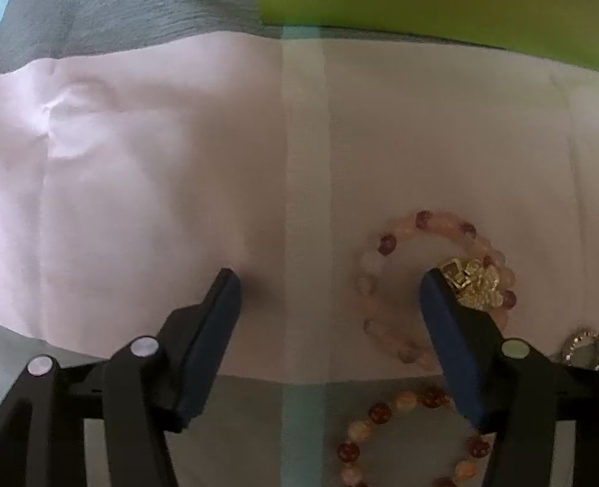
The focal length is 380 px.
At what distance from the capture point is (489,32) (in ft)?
0.375

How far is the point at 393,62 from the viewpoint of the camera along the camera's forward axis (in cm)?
12.6

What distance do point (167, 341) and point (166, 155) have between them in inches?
2.90

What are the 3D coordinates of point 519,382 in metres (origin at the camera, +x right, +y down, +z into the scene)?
(0.043, 0.030, 0.063)

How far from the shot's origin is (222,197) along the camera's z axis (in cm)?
12.9

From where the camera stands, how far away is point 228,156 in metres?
0.129

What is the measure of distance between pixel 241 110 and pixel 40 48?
4.90 inches

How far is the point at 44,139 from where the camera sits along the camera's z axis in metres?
0.136

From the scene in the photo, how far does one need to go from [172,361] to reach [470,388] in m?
0.065

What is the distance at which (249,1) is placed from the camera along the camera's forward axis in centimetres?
13.1

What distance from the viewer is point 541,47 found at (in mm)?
115

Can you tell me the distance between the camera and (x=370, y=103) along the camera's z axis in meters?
0.126

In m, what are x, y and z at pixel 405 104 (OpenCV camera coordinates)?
(0.038, -0.050, 0.125)

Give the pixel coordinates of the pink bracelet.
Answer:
(445, 223)

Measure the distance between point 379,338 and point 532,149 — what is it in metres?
0.091
